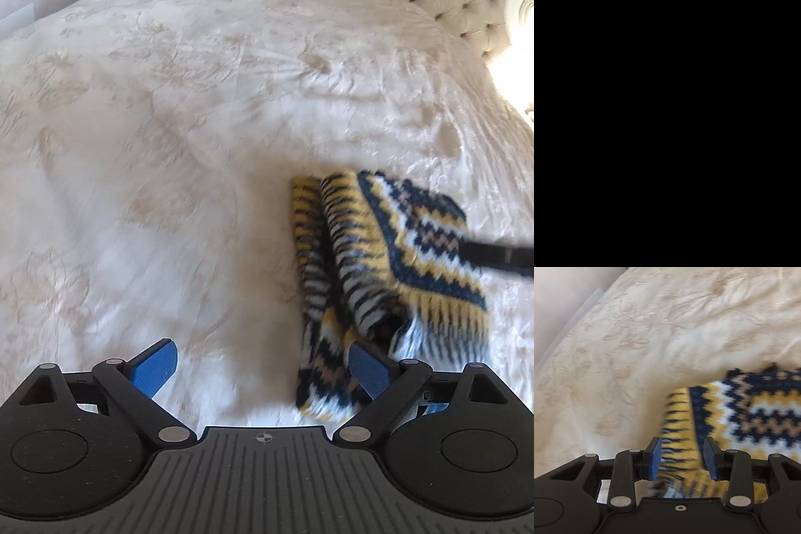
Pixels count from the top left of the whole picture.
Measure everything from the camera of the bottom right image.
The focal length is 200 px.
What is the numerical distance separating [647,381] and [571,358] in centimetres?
27.8

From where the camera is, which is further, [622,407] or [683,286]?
[683,286]

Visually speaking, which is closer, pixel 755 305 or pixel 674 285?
pixel 755 305

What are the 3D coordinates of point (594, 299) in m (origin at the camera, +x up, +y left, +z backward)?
(0.756, 0.565, -1.330)

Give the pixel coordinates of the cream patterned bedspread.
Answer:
(679, 312)

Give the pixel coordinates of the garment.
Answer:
(774, 418)

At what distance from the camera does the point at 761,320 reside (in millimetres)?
305

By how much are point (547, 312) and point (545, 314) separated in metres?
0.019

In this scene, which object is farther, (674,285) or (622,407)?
(674,285)

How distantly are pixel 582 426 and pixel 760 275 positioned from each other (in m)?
0.510

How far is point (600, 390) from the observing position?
0.389 metres

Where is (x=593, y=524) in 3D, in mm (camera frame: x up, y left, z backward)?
(-34, 21, -46)

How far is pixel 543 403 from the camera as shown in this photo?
454 mm

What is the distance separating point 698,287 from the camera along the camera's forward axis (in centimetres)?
42.8

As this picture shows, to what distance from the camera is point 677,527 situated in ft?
0.156

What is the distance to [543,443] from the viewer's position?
14.84 inches

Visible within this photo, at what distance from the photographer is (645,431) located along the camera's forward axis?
304 millimetres

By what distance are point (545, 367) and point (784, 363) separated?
2.026 ft

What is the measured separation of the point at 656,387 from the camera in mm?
334
